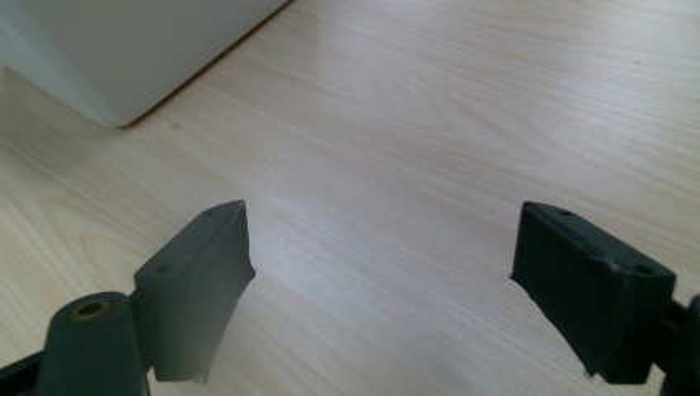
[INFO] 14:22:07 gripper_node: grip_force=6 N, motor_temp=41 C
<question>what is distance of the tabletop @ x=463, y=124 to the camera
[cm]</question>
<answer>approximately 21.0 cm</answer>
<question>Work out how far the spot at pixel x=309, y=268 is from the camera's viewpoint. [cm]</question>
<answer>approximately 17.0 cm</answer>
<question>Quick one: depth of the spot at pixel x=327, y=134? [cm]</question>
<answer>approximately 21.3 cm</answer>
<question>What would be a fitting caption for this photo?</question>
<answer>A robot gripper's two dark fingers are held open above a pale wood-grain surface.</answer>
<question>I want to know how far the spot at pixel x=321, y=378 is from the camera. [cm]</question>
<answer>approximately 14.4 cm</answer>
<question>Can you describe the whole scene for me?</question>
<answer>Two dark gripper fingers reach in from the lower left and lower right, with an empty gap between them. Beneath them is a light wood-grain surface with a soft sheen, and part of a plain whitish-grey object sits in the top left corner.</answer>
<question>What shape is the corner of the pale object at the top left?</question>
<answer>Slightly rounded</answer>
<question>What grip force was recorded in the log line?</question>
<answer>6 N</answer>
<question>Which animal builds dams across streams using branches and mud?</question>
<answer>The beaver builds dams from branches and mud.</answer>
